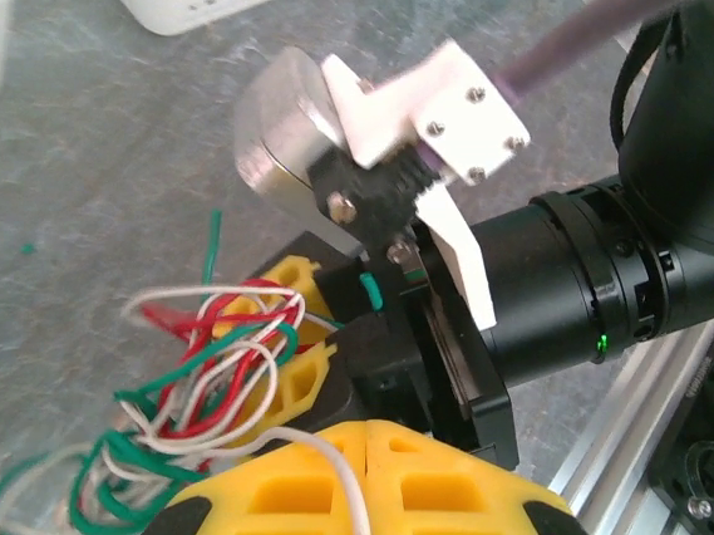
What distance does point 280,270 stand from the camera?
17.6cm

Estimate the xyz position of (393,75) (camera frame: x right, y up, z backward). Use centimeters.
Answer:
(2.7, 13.9, -35.7)

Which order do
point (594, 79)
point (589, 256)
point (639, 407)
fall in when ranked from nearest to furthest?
point (589, 256) → point (639, 407) → point (594, 79)

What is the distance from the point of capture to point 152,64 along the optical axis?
0.289m

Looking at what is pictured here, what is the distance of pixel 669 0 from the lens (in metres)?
0.085

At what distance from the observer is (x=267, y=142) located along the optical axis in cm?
10.9

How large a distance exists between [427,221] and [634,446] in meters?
0.297

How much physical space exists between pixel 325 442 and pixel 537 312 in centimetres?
9.0

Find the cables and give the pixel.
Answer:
(196, 381)

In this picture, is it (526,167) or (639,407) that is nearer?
(639,407)

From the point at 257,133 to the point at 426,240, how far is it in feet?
0.206

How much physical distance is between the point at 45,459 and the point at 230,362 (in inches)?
5.09

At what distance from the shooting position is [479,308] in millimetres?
139

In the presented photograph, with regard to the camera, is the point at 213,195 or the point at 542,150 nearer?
the point at 213,195

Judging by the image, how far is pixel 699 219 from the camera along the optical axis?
12.9 cm

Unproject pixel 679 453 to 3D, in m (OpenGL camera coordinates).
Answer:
(0.218, -0.126, -0.330)

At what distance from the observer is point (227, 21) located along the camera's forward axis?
31.8 centimetres

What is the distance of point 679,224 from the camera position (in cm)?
13.5
